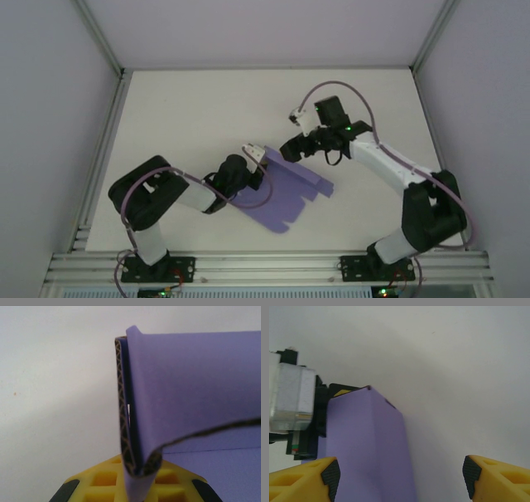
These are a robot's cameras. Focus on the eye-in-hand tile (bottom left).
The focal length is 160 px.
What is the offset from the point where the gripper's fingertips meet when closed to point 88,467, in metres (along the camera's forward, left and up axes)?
(0.038, 0.036, -0.017)

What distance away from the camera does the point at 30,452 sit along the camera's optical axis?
137 millimetres

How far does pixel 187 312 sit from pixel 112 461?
1.139ft

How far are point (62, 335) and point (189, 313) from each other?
0.821 ft

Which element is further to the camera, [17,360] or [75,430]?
[17,360]

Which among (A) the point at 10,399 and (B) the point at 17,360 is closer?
(A) the point at 10,399

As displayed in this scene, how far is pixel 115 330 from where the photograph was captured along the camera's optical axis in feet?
0.883

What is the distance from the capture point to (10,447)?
13.9 cm

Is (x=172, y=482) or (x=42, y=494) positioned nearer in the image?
(x=172, y=482)

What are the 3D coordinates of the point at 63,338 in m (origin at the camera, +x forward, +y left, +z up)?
(0.248, 0.103, 0.101)

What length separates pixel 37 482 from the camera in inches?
4.85

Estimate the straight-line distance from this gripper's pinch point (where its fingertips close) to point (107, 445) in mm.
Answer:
55

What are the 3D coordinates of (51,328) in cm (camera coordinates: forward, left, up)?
(26.6, 13.0, 12.6)

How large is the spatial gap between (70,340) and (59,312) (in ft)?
0.350

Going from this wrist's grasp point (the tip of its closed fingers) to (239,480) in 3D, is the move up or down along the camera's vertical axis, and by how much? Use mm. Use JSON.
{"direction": "down", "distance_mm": 27}

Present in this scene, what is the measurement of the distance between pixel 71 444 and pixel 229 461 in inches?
5.44

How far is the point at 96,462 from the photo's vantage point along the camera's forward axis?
134mm

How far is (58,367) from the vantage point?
0.206 m

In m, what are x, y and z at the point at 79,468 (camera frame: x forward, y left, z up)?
(0.131, 0.040, -0.053)

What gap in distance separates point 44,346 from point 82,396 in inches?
4.75

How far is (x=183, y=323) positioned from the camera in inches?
11.53

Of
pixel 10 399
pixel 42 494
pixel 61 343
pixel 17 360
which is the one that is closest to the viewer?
pixel 42 494

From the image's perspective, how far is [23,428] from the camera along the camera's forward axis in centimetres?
15.1

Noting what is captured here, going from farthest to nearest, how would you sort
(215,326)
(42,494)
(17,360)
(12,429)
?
(215,326) > (17,360) > (12,429) > (42,494)

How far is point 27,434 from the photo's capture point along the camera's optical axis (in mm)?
147

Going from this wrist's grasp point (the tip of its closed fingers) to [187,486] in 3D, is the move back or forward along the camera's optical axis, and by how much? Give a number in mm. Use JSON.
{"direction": "back", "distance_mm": 35}
